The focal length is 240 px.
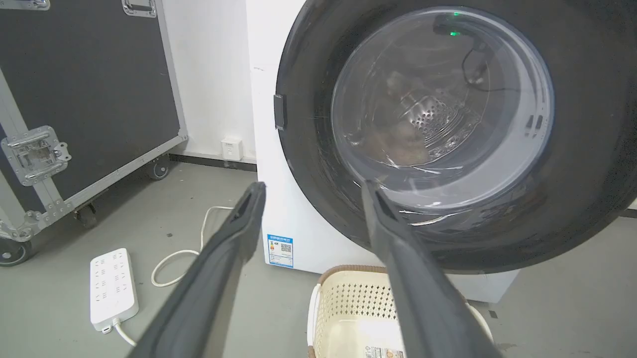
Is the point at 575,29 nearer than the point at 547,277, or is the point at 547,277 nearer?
the point at 575,29

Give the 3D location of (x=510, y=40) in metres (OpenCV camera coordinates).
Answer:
(0.283, -0.196, 0.342)

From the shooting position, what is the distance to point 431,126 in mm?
463

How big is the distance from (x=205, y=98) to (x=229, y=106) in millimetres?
118

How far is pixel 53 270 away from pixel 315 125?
0.885 metres

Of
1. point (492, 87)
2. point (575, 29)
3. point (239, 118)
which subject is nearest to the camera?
point (575, 29)

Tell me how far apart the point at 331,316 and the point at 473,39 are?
61.3 cm

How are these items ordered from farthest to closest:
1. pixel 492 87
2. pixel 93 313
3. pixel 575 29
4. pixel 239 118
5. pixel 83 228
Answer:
pixel 239 118, pixel 83 228, pixel 93 313, pixel 492 87, pixel 575 29

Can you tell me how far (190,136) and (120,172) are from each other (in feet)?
1.337

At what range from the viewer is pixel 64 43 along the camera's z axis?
619mm

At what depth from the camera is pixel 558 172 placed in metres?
0.369

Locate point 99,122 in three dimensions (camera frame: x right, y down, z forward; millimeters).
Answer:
(-700, -163, 756)

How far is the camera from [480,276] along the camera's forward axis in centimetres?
55.7

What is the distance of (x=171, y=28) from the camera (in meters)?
0.983

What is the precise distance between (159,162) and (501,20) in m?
1.273

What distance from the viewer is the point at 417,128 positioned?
470 millimetres

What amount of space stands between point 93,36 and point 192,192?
0.628m

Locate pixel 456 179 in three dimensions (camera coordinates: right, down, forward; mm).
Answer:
(271, 12, 471)

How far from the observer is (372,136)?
495mm

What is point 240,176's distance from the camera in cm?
118.2

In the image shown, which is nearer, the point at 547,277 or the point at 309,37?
the point at 309,37

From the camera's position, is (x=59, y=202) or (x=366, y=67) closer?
(x=366, y=67)

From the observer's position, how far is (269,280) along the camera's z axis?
0.673 meters
